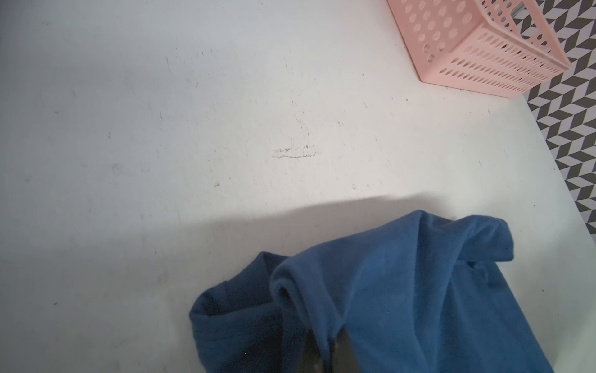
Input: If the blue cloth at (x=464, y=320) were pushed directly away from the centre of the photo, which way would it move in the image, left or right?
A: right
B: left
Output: A: right
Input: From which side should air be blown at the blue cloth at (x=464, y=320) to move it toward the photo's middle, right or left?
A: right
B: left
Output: A: right
